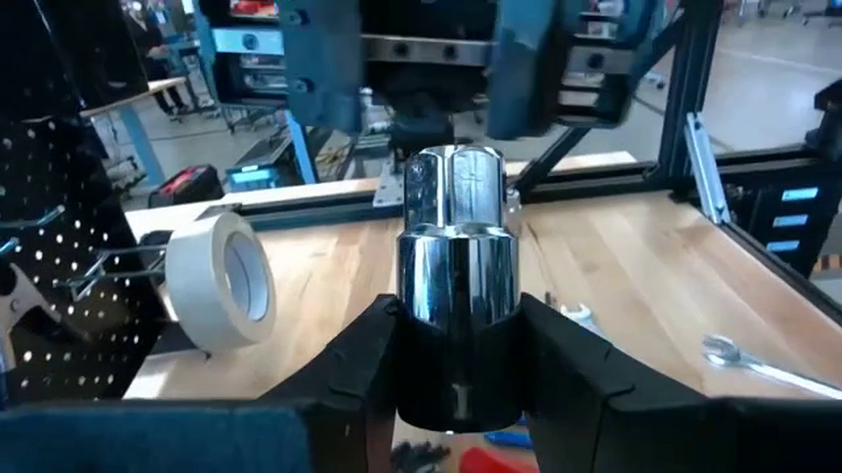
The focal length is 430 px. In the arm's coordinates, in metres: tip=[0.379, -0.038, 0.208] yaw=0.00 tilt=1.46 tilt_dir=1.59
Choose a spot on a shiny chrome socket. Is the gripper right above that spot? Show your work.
Shiny chrome socket: at (455, 250)
Going straight down, the gripper lands at: (463, 314)
Error right in the image ≈ 0.000 m
Error up in the image ≈ -0.017 m, after correcting for the viewing angle (in raw pixels, the point is above the landing spot)
Image right, in the arm's axes = (cos(yaw), sin(yaw)) = (cos(0.00), sin(0.00)) = (1.000, 0.000)
Image up, in the arm's axes = (-sin(yaw), cos(yaw)) = (0.000, 1.000)
Move = error right * image right + error up * image up = 0.000 * (1.000, 0.000) + (-0.017) * (0.000, 1.000) = (0.000, -0.017) m
Target = tip + move = (0.379, -0.038) + (0.000, -0.017) = (0.379, -0.055) m
Distance to move = sqrt(0.000^2 + (-0.017)^2) = 0.017 m
Lined up (within 0.02 m)? 0.017 < 0.02, so yes
